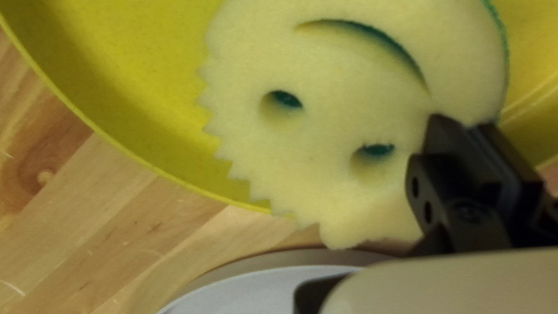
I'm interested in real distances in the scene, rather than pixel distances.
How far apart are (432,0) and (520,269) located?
7.9cm

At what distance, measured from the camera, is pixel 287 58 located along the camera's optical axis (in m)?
0.146

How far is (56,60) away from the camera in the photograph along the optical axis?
0.591 feet

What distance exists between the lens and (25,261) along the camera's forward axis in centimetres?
26.9

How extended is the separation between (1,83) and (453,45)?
0.183 meters

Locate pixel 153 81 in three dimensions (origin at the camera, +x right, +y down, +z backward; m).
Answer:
(-0.052, -0.031, -0.199)

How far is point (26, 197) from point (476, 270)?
0.230 metres

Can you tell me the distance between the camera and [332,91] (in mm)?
149

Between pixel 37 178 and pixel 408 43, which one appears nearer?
pixel 408 43

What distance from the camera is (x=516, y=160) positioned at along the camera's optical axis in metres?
0.126

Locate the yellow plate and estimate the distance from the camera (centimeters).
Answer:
[97,23], 18.7 centimeters

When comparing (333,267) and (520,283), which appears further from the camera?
(333,267)

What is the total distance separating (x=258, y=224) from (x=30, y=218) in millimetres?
120

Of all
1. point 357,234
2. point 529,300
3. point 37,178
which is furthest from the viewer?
point 37,178

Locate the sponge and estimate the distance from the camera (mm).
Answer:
(338,78), 147 mm

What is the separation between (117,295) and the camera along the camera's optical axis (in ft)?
0.929

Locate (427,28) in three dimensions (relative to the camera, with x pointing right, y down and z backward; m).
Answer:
(0.040, -0.035, -0.134)

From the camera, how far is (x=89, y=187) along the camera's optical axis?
0.783ft

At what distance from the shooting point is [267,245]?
0.846ft
